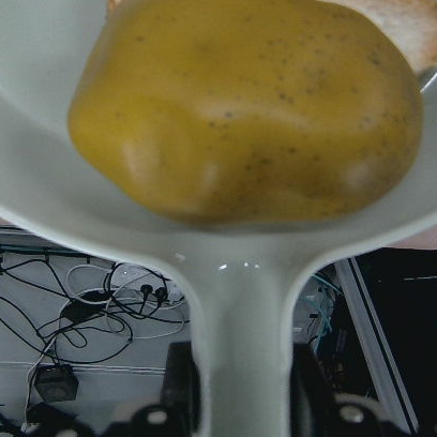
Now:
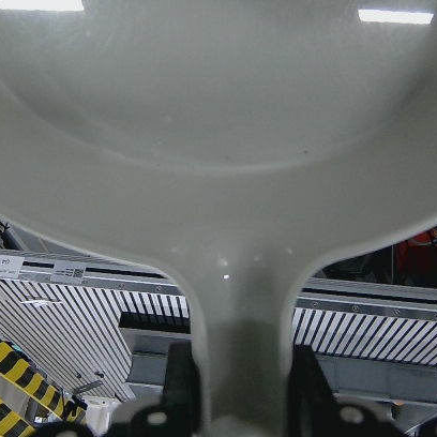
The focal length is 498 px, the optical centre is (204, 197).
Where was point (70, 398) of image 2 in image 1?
out of view
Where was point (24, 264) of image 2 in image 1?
out of view
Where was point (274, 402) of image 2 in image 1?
moved
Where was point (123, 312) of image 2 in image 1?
out of view
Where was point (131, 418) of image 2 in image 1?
on the gripper
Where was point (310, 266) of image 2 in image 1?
moved
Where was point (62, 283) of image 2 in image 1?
out of view
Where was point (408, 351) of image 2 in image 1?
out of view
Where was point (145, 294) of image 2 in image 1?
out of view
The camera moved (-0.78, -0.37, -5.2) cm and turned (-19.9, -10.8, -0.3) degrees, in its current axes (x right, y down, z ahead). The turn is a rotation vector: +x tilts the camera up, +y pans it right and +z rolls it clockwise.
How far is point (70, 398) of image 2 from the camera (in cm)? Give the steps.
Same point in image 1: out of view, so can't triangulate
Depth ~ 192.2 cm
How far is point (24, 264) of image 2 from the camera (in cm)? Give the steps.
Same point in image 1: out of view, so can't triangulate
Depth ~ 106.5 cm
